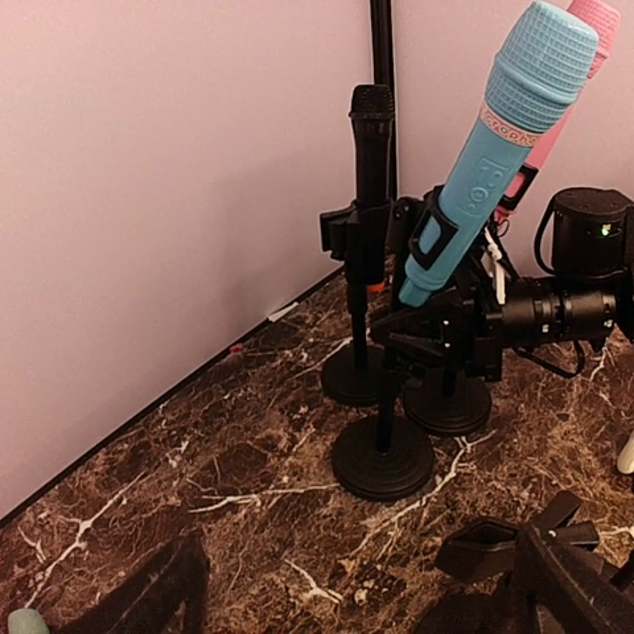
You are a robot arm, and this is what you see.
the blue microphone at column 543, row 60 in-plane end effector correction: right: 86 mm, up: 126 mm
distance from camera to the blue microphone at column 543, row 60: 172 mm
